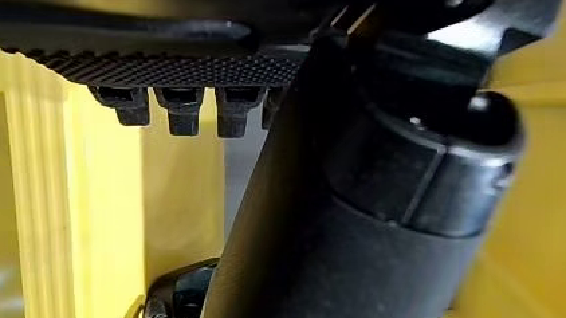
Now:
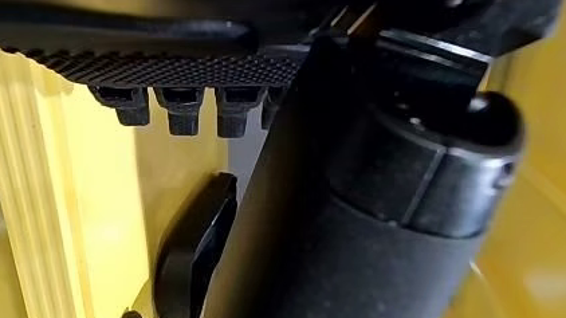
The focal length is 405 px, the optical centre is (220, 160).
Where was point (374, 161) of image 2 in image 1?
on the gripper
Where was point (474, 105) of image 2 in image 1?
on the gripper
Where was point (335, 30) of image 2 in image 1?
on the gripper
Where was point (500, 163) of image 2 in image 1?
on the gripper
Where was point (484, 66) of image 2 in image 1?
on the gripper
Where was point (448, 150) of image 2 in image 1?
on the gripper
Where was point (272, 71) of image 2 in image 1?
on the gripper
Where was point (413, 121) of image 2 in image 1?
on the gripper
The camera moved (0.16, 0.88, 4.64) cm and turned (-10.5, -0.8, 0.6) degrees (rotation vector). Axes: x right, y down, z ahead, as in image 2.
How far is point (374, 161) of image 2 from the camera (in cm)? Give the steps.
In image 1: it moves with the camera, so can't triangulate
Depth by eye ≈ 5.4 cm
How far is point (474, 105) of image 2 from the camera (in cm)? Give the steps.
In image 1: it moves with the camera, so can't triangulate
Depth by eye ≈ 5.7 cm
